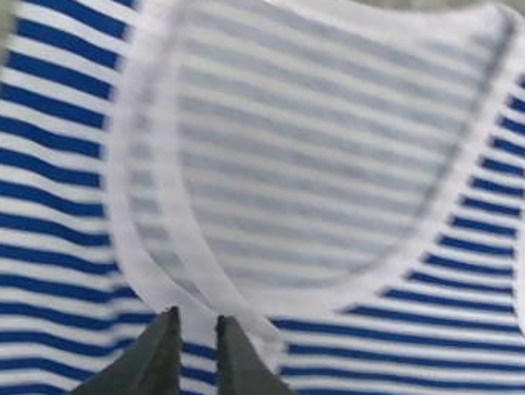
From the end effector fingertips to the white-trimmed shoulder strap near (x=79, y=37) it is 10.5 centimetres.
